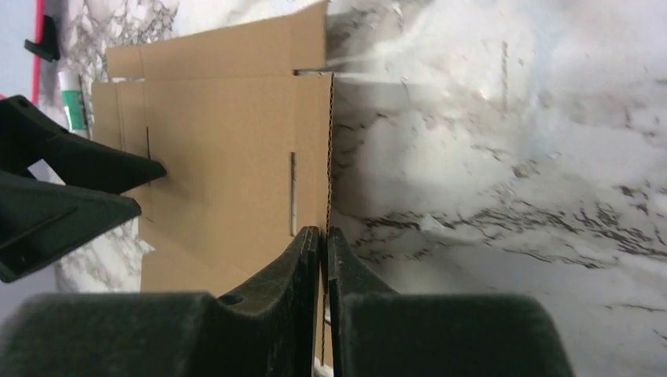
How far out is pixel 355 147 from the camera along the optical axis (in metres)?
0.165

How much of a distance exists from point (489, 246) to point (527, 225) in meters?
0.016

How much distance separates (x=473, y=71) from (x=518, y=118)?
0.079 feet

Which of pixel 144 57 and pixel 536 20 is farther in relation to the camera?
pixel 144 57

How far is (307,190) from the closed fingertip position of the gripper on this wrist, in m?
0.044

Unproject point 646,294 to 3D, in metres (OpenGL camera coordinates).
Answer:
(0.095, -0.032, -0.103)

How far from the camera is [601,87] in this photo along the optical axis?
103 mm

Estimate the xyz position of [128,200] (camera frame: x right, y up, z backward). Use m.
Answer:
(-0.140, -0.007, -0.229)

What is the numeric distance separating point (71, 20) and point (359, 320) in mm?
544

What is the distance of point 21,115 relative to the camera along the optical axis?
25.5 centimetres

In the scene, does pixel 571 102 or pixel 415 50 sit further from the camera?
pixel 415 50

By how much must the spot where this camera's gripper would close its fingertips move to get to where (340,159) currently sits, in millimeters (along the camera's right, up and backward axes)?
(8, 35, -23)

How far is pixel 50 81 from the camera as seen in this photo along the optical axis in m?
0.506

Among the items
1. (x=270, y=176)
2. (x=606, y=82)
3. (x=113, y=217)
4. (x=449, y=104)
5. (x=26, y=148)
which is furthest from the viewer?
(x=26, y=148)

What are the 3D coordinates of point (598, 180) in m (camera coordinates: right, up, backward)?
(0.083, 0.003, -0.107)

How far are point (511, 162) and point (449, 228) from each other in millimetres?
36

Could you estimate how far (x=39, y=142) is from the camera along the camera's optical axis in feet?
0.867

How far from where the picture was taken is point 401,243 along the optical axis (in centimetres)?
15.6

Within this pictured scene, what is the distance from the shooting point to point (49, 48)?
17.06 inches

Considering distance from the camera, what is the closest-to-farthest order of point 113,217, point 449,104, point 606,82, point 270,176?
point 606,82 → point 449,104 → point 270,176 → point 113,217

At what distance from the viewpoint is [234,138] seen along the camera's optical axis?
0.739 feet

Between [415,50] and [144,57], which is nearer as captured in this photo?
[415,50]

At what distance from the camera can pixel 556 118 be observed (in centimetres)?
11.1

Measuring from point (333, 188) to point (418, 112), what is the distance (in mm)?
59

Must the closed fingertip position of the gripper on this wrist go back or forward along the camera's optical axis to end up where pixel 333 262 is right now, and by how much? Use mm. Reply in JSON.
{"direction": "back", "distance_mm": 48}

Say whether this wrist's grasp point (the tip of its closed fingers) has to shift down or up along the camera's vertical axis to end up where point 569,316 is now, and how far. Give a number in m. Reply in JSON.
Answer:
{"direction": "down", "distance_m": 0.025}

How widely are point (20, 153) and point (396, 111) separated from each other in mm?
287
